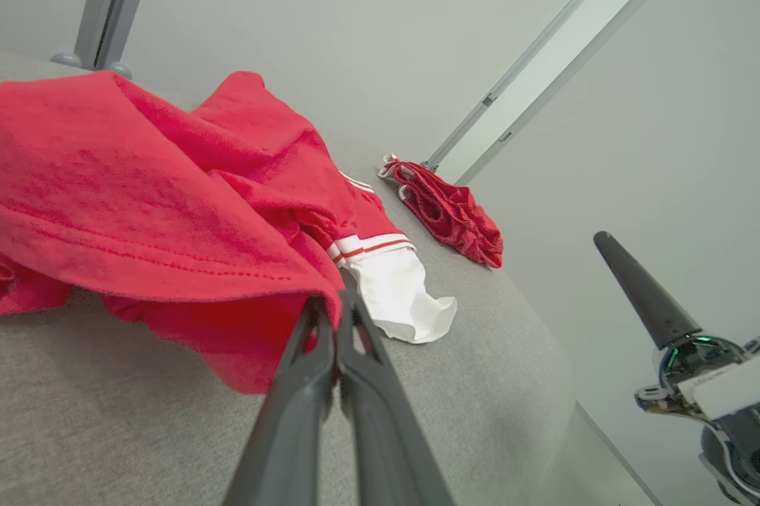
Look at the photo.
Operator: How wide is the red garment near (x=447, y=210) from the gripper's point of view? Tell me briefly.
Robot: Best guess: 6.4 cm.
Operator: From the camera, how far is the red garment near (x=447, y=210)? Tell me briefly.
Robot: Depth: 46.5 cm.
